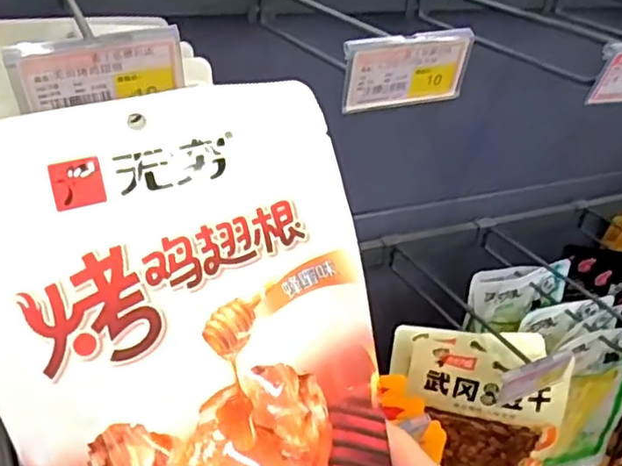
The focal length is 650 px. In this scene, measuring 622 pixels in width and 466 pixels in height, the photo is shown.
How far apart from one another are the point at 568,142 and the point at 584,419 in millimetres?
357

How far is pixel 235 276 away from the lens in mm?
282

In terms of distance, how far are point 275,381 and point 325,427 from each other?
37 mm

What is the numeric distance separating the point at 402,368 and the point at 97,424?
19.08 inches

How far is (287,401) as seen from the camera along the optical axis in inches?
11.14

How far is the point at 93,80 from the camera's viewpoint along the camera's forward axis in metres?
0.32

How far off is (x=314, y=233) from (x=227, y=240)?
39 millimetres

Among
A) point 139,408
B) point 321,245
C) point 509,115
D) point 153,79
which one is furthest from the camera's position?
point 509,115

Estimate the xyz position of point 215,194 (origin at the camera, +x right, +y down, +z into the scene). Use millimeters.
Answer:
(-41, -16, 280)

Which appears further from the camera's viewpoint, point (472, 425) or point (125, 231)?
point (472, 425)

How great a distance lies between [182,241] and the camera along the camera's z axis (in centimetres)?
27.3

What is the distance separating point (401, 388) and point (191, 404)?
428 millimetres

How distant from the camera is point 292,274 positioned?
0.957ft

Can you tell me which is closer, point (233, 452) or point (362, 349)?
point (233, 452)

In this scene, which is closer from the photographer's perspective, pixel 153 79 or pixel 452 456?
pixel 153 79

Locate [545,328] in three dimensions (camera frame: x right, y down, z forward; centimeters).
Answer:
(28.3, 11.6, 77.8)

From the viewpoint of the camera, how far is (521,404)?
2.266ft

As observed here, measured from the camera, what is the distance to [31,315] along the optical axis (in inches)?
10.38

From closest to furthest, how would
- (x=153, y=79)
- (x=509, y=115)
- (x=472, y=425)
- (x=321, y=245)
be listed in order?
(x=321, y=245)
(x=153, y=79)
(x=472, y=425)
(x=509, y=115)

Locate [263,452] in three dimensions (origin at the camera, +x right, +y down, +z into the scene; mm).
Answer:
(-20, 93, 278)

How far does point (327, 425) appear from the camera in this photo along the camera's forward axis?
0.981ft

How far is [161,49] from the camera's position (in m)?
0.32

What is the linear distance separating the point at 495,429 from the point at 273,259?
51.2cm
